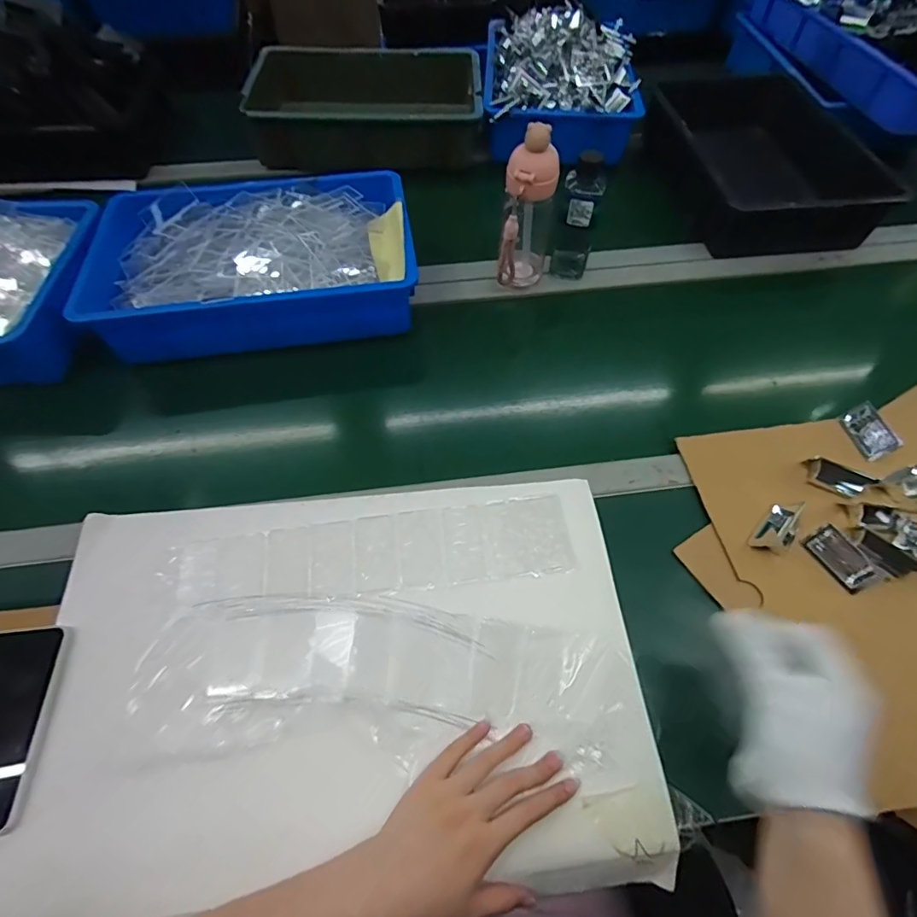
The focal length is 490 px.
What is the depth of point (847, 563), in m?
0.47
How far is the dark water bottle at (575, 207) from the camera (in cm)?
67.4
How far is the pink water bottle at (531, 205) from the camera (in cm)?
63.1
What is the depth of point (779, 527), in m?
0.49
